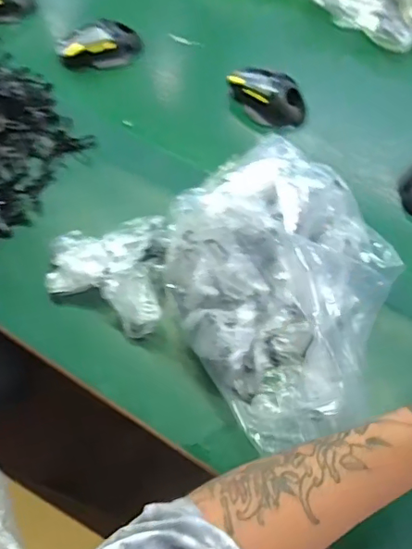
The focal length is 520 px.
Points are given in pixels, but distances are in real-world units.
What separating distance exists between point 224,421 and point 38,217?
1.104ft

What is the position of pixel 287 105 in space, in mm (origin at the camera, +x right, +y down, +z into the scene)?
(106, -211, 700)

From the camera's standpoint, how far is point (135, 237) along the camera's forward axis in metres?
0.582

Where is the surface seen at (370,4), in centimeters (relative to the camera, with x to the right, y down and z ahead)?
(22.9, -36.5, 76.7)

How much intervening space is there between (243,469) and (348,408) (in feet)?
0.537

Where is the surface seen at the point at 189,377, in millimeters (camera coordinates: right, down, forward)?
(-17, 111, 538)

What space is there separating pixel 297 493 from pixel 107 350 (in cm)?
28.3

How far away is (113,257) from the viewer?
56.7 centimetres

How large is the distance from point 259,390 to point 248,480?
0.477 feet

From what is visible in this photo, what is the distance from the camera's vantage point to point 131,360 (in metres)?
0.558

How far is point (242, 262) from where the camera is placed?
0.524 metres

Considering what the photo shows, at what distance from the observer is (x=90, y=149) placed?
2.327ft

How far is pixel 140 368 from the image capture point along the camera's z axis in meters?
0.554

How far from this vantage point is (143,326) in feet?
1.821

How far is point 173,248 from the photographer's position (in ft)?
1.717

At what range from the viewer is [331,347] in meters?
0.525
